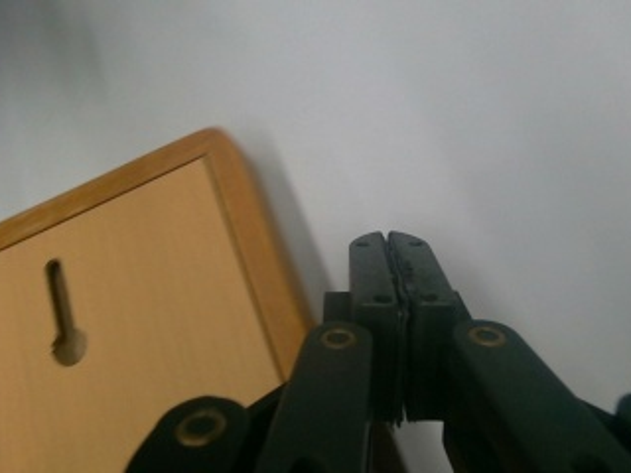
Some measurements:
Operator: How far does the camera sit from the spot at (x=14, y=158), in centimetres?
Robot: Approx. 16.7cm.
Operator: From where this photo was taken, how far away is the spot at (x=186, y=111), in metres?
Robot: Approx. 0.156m.
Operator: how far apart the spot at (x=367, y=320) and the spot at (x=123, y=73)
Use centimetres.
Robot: Approx. 14.4cm.
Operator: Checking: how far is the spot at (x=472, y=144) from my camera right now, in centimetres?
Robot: Approx. 13.1cm.
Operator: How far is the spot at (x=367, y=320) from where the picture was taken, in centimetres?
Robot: Approx. 7.6cm.
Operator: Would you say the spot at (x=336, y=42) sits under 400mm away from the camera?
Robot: Yes.
